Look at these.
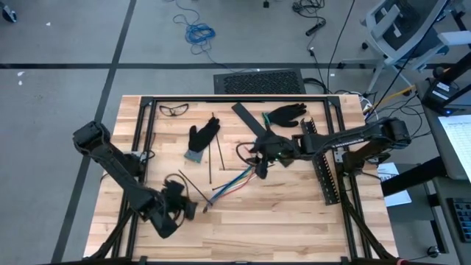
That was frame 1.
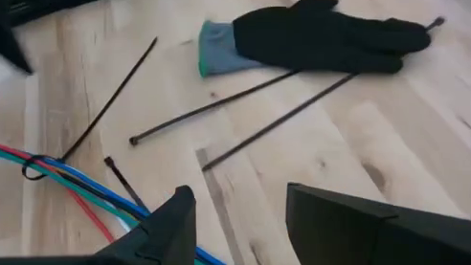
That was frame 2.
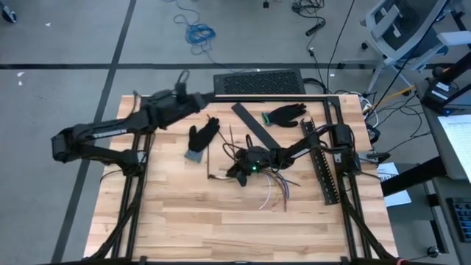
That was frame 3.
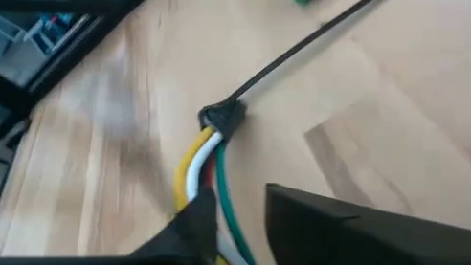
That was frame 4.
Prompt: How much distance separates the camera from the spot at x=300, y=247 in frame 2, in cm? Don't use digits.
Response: Ten centimetres.

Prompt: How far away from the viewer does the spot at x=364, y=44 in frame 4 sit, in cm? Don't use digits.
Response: Fifteen centimetres.

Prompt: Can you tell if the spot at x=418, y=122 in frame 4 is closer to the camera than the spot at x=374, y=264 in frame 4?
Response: No.

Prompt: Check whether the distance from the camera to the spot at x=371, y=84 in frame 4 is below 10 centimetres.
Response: No.

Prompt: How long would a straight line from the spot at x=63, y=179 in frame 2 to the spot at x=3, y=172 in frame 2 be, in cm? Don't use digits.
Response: Ten centimetres.

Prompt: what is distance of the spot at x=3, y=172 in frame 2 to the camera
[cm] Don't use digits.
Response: Thirty-one centimetres.

